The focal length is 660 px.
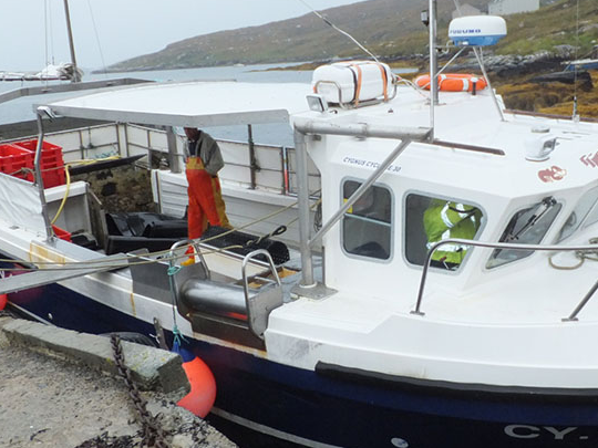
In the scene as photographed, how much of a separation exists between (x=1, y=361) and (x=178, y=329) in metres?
1.23

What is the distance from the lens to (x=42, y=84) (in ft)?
24.1

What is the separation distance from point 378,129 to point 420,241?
0.83 meters

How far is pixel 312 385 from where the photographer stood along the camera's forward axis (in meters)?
4.45

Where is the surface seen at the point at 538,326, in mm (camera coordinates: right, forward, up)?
(1448, 3841, -622)

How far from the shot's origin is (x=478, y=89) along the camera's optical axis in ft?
18.6

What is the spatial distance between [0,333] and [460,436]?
3410 millimetres

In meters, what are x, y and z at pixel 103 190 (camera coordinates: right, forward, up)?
(-2.59, 9.03, 0.44)

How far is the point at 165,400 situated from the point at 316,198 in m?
2.72

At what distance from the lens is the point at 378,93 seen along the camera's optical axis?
206 inches

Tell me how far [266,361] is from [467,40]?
2816mm

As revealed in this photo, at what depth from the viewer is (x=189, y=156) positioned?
625 cm

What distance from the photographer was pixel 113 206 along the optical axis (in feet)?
29.9

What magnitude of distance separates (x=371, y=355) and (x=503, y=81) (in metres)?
29.9

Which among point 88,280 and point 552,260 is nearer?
point 552,260

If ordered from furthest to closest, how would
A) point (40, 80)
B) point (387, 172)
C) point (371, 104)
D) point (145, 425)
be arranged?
point (40, 80) > point (371, 104) > point (387, 172) > point (145, 425)

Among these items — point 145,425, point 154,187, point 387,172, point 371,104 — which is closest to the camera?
point 145,425

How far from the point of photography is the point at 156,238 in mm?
7124

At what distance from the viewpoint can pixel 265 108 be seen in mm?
4860

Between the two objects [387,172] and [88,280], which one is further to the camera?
[88,280]

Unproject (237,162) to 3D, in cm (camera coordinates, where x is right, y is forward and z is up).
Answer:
(-71, 782, 73)

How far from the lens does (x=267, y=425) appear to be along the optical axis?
5.09 metres

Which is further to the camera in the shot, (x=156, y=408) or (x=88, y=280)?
(x=88, y=280)
